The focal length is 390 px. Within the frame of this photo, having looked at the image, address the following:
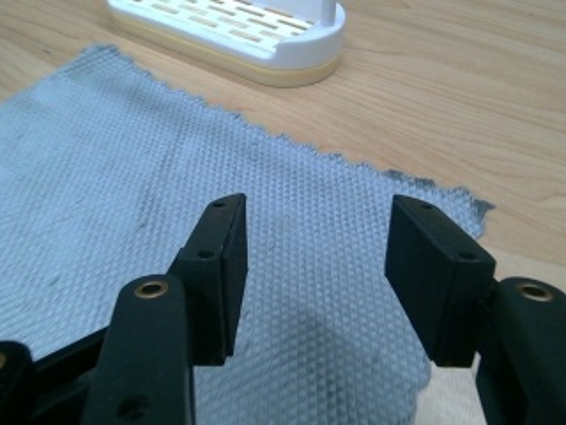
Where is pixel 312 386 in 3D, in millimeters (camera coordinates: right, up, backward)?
(9, -56, -122)

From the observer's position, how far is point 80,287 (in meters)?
0.142

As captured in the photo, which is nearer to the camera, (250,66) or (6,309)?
(6,309)

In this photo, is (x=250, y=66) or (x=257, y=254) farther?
(x=250, y=66)

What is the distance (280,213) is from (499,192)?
98 mm

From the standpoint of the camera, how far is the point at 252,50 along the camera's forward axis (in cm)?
20.7

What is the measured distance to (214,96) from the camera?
0.210 m

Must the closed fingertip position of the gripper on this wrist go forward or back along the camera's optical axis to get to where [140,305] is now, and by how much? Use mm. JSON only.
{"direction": "back", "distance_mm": 47}

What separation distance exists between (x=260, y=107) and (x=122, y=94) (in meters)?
0.077

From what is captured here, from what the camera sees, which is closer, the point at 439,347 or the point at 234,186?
the point at 439,347

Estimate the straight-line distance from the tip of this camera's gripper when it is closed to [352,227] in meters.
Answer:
0.049

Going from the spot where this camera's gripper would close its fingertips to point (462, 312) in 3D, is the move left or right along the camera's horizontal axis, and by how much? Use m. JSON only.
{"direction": "right", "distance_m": 0.026}

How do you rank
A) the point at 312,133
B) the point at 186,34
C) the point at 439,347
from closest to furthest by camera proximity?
the point at 439,347
the point at 312,133
the point at 186,34

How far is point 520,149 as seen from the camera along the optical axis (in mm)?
186

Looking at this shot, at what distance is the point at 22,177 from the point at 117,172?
4.3 centimetres

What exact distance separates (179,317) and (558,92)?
244mm

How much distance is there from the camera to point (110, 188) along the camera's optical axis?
170 mm

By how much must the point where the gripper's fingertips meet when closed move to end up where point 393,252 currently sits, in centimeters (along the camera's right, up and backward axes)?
(2.0, -0.4, 1.0)

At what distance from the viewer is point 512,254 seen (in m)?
0.150

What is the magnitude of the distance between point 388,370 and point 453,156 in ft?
0.355

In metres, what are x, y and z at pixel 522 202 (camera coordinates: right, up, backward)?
(0.105, 0.004, -0.166)

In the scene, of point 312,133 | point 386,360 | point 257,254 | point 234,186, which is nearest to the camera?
point 386,360

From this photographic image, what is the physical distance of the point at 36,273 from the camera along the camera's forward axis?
146mm

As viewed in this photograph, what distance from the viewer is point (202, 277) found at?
0.075m

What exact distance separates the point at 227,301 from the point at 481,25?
27.4 cm

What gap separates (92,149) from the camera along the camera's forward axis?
0.608 feet

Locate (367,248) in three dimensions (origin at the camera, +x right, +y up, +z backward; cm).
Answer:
(3.3, -1.4, -15.2)
